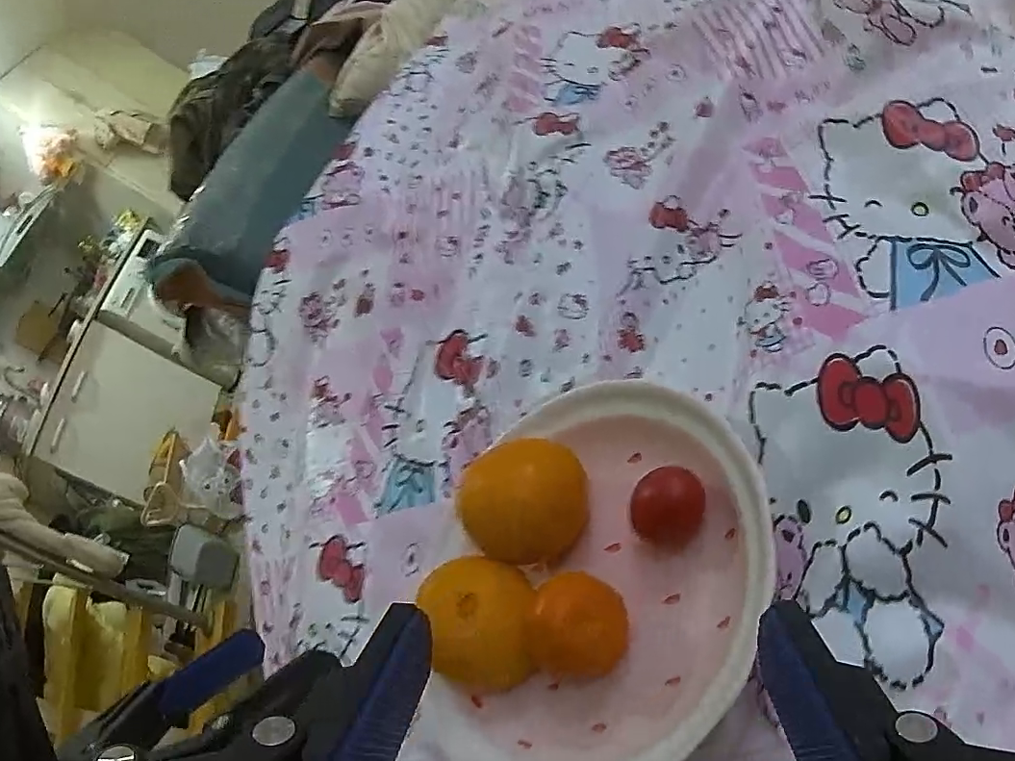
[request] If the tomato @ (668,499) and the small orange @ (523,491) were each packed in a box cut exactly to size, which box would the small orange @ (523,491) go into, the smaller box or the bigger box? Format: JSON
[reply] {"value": "the bigger box"}
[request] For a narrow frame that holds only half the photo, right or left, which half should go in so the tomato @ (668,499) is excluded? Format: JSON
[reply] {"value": "left"}
